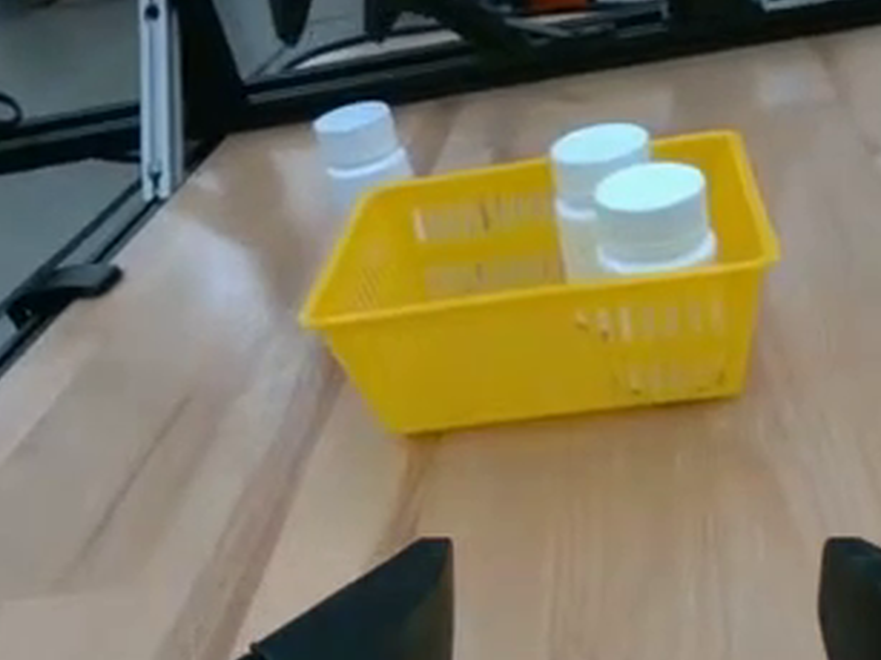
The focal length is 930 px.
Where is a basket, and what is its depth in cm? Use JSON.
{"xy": [540, 325], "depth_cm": 29.9}
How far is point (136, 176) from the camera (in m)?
0.689
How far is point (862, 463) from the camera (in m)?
0.284
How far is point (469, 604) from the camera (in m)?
0.268
